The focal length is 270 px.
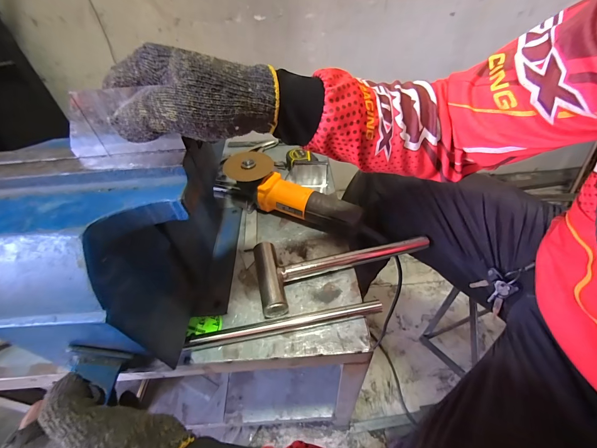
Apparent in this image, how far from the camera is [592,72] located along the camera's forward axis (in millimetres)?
194

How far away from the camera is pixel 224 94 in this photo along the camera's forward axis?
207mm

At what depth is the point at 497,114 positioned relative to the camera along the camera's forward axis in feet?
0.812

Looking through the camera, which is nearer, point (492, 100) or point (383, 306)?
point (492, 100)

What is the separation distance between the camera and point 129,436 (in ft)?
0.709

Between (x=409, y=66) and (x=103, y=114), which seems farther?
(x=409, y=66)

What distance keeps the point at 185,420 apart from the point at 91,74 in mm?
1142

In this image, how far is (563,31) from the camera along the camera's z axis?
0.667 ft

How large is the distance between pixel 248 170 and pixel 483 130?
1.245ft

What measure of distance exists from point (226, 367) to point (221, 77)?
353 millimetres

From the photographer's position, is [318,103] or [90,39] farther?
[90,39]

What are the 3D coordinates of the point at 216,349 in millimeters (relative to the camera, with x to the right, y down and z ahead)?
(-114, 174, 377)

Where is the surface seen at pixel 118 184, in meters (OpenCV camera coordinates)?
(-0.157, -0.034, 0.237)

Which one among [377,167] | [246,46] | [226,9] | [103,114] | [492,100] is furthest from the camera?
[246,46]

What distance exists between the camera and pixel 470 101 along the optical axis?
0.864ft

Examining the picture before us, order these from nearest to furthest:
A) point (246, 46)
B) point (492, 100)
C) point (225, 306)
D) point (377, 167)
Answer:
point (492, 100), point (377, 167), point (225, 306), point (246, 46)

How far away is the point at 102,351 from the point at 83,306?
7.4 centimetres

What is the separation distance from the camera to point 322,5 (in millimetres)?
904

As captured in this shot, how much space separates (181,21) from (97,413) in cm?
108.8

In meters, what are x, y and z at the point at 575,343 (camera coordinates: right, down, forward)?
(0.286, 0.123, 0.280)

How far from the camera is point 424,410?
0.740m

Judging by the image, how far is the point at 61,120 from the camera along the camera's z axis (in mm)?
949

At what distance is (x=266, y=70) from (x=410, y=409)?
88.8cm
